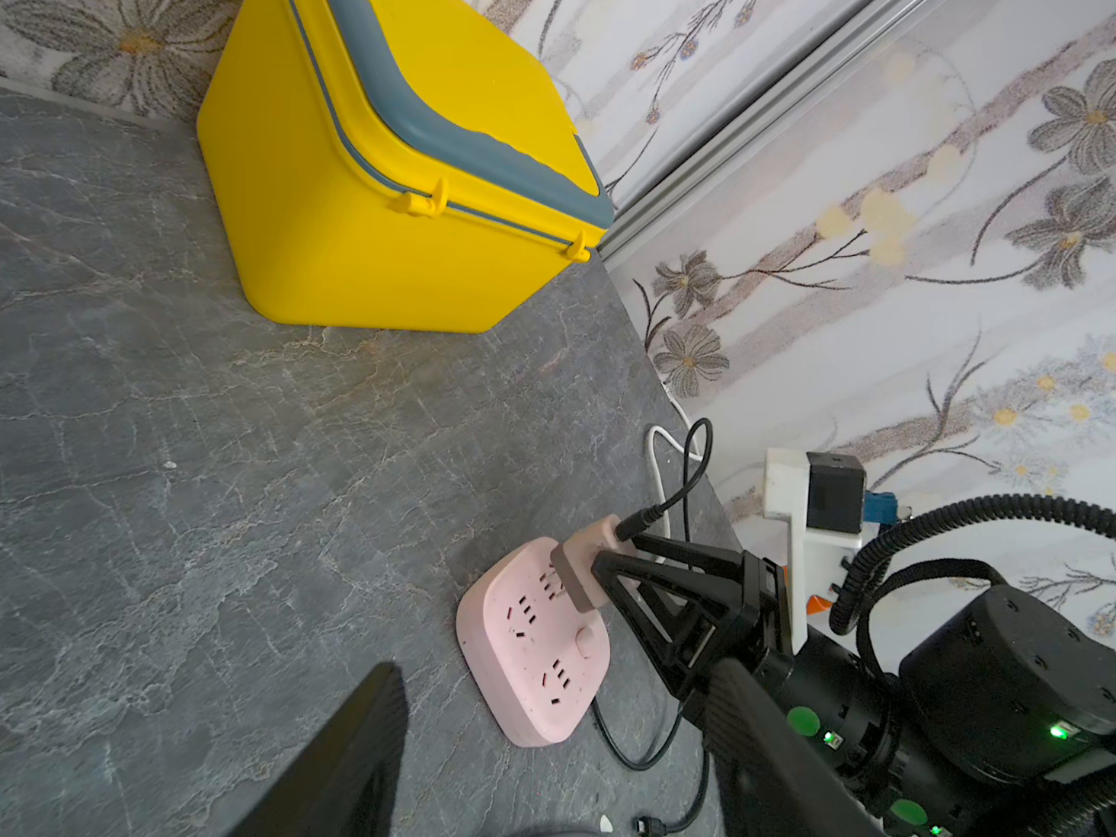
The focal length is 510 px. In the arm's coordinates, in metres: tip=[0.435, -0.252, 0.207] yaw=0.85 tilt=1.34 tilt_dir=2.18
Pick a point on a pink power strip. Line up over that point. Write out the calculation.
Pink power strip: pixel (527, 659)
Where the gripper would land: (186, 807)
Error right in the image ~ 0.145 m
Error up in the image ~ 0.076 m
Image right, in the arm's axes = (cos(yaw), sin(yaw)) = (cos(0.85), sin(0.85)) = (0.660, 0.751)
Image up, in the arm's axes = (-sin(yaw), cos(yaw)) = (-0.751, 0.660)
Move = error right * image right + error up * image up = 0.145 * (0.660, 0.751) + 0.076 * (-0.751, 0.660) = (0.039, 0.159) m
Target = tip + move = (0.435, -0.252) + (0.039, 0.159) = (0.474, -0.093) m
Distance to move = sqrt(0.039**2 + 0.159**2) = 0.164 m
Already lined up (within 0.02 m)? 0.164 >= 0.02, so no
